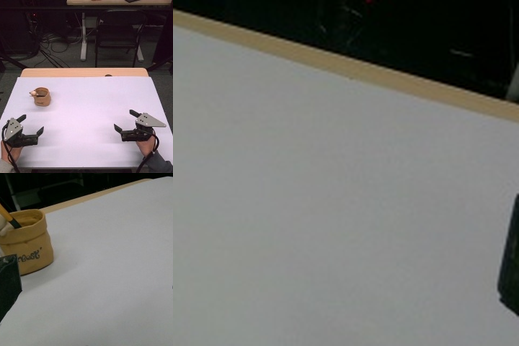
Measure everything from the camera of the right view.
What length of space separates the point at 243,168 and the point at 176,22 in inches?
16.37

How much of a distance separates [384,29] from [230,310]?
192.7 centimetres

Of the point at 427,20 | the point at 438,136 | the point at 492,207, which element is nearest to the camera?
the point at 492,207

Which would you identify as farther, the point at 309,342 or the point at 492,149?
the point at 492,149

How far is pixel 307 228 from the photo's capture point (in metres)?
0.276

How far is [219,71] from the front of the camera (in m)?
0.454

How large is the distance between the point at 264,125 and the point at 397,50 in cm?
173.5

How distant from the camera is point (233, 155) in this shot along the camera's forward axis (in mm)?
330

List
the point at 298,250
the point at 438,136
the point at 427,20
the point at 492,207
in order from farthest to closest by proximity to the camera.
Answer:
the point at 427,20 → the point at 438,136 → the point at 492,207 → the point at 298,250

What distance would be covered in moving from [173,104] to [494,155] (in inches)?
10.10

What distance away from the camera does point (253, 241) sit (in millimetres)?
260

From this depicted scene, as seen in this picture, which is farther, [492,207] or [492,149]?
[492,149]

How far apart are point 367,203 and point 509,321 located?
0.102 m

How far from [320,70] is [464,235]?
257 millimetres

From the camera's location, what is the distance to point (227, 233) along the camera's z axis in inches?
10.31

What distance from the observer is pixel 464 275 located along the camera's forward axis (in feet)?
0.864

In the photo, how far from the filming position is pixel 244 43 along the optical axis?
0.579 meters

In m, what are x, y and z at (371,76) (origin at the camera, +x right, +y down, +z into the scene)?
(0.025, -0.105, 0.529)

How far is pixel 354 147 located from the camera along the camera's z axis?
36.1 centimetres

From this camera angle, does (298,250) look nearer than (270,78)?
Yes

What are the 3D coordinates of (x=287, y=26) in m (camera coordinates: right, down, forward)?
(-0.213, -0.535, 1.714)

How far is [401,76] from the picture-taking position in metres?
0.538

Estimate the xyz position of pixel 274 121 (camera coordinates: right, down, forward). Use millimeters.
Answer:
(-58, -42, 381)
